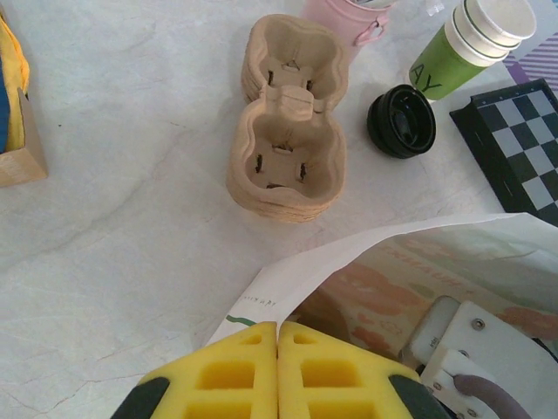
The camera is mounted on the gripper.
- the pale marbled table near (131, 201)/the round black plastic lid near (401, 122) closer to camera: The pale marbled table.
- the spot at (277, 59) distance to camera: 38.8 centimetres.
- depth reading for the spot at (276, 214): 31.5 centimetres.
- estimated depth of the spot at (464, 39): 40.0 centimetres.
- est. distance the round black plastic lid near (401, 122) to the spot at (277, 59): 18.0 centimetres.
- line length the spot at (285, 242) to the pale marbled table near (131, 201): 16.3 centimetres.
